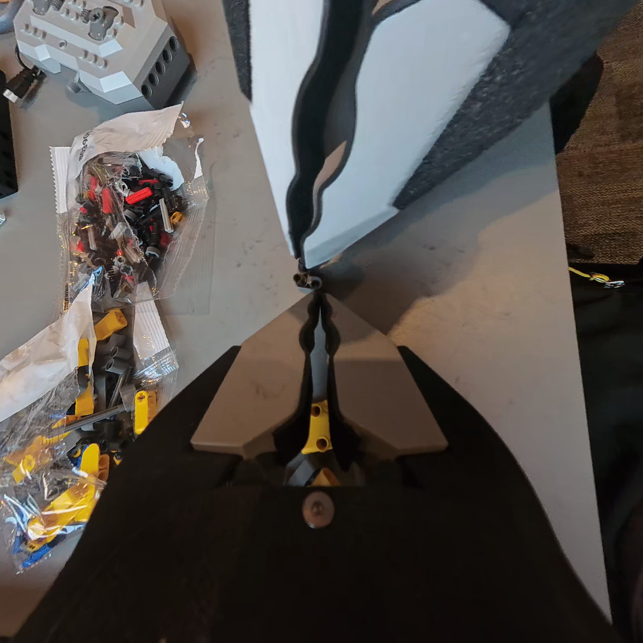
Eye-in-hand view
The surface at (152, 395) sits 16 centimeters from the camera.
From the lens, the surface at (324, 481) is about 13 centimeters away.
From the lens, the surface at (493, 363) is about 14 centimeters away.
